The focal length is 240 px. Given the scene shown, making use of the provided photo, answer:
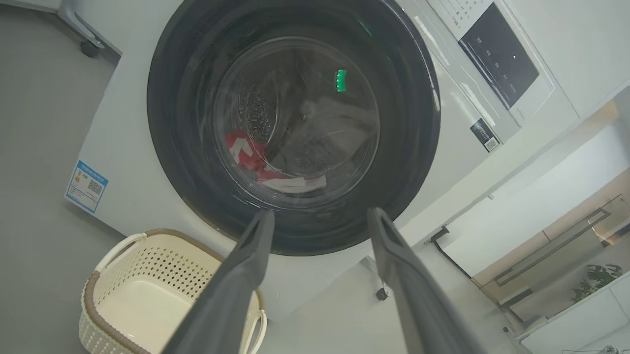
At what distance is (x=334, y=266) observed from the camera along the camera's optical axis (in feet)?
1.743

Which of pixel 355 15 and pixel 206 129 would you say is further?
pixel 206 129

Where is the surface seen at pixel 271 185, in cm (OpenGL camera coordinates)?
(-9.0, 0.8, -48.5)

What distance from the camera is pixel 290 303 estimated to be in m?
0.589

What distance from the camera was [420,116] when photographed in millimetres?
366

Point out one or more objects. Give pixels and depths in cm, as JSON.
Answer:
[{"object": "clothes", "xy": [244, 149], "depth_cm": 47.1}, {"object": "door", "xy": [186, 98], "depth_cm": 37.3}, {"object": "dark control panel", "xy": [496, 53], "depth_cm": 35.4}]

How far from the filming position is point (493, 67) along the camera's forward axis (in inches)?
14.15

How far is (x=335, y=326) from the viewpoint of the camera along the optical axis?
2.763ft

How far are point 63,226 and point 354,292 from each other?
3.325 feet

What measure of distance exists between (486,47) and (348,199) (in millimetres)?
320

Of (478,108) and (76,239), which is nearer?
(478,108)

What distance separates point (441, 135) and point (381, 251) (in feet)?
1.268

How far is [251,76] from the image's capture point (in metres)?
0.408

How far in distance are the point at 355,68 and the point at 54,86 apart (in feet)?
2.965

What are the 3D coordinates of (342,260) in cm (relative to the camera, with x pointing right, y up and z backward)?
(5.8, -15.5, -52.3)

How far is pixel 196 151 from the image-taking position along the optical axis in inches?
15.95

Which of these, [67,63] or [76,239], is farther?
[67,63]

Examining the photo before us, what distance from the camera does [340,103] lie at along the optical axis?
417 mm
